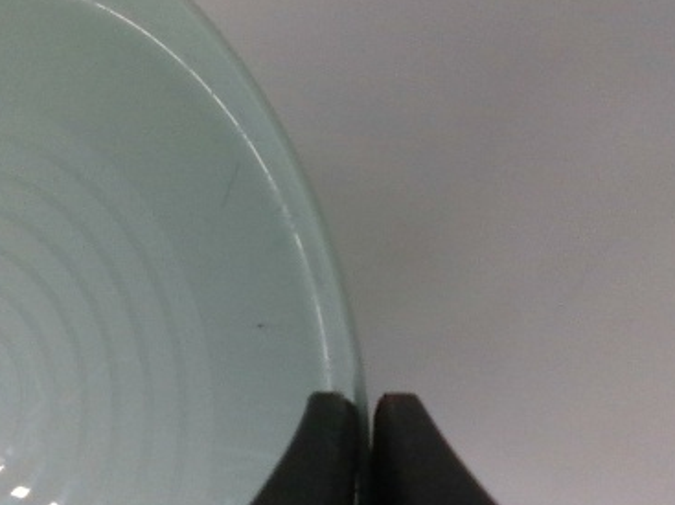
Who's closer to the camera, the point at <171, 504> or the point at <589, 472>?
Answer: the point at <171, 504>
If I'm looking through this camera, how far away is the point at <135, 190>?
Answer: about 5.9 in
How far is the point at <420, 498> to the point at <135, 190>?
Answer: about 3.4 in
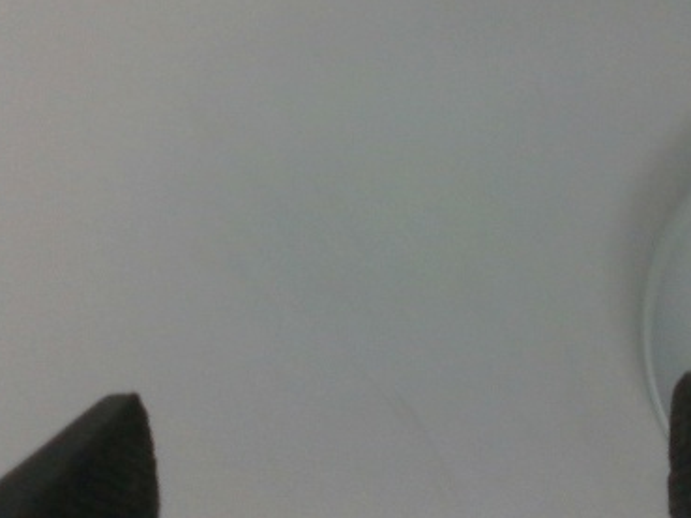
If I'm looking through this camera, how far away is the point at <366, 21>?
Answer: about 16.4 in
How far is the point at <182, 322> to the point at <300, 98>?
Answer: about 4.8 in
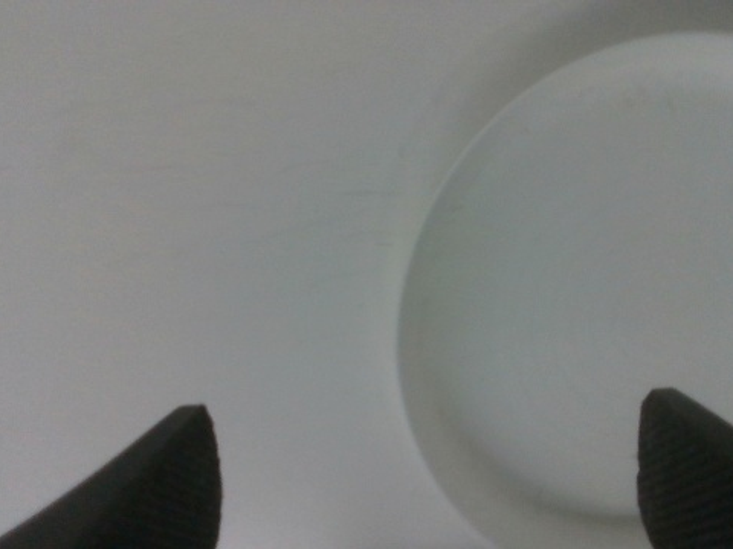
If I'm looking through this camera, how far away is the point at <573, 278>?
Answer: about 8.3 in
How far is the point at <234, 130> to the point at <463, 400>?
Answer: about 4.2 in
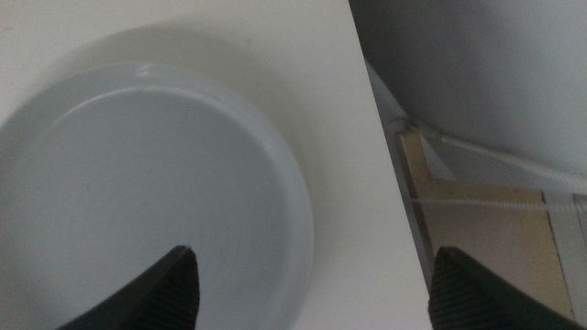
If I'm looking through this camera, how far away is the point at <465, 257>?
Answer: about 4.3 in
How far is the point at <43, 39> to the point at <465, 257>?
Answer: about 9.5 in
